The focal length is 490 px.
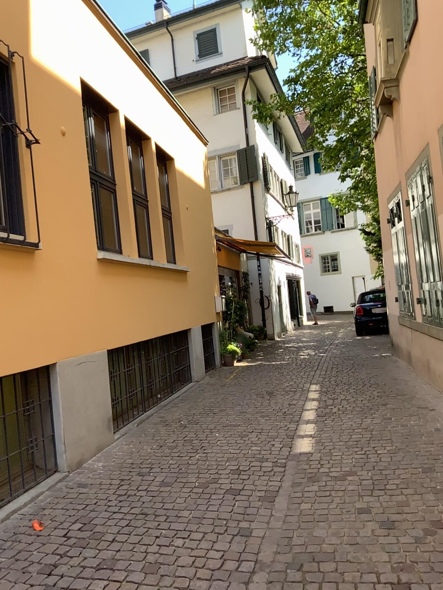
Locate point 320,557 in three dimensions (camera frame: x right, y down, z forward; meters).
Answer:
(0.55, 1.49, 2.76)

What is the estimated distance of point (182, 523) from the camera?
3340 mm

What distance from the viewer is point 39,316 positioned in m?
4.28

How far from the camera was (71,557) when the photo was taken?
2.98 metres

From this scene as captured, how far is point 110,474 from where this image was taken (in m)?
4.33

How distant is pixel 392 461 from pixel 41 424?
3.06 metres

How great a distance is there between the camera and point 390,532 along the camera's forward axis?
2.94 m

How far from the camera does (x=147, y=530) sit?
10.7 ft

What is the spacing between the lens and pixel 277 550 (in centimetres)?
289

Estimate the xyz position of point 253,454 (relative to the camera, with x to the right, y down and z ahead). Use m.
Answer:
(0.30, 1.52, 4.63)

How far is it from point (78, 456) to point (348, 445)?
8.44 feet

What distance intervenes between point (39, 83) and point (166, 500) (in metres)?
3.95

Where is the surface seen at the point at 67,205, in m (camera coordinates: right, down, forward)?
(-1.57, -0.89, 4.97)

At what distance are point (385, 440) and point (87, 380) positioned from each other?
295 cm

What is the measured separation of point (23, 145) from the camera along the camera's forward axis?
4316mm

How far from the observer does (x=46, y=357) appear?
4.32m
